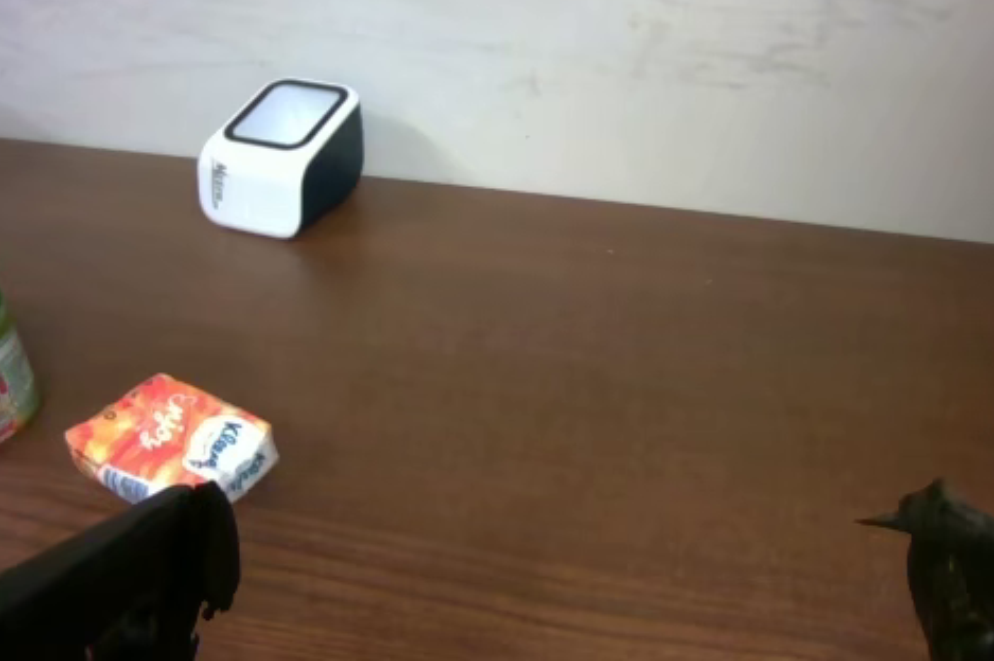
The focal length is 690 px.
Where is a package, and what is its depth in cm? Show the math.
Pixel: (170, 437)
Opposite edges: (66, 438), (270, 438)
Size in the image = 270 - 66 = 204 px
Real size ≈ 8.8 cm
Depth = focal length * real size / size in the image = 690 * 8.8 / 204 = 29.8 cm
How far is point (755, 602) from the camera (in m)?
0.278
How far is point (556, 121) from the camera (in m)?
0.596
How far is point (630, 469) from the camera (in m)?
0.338
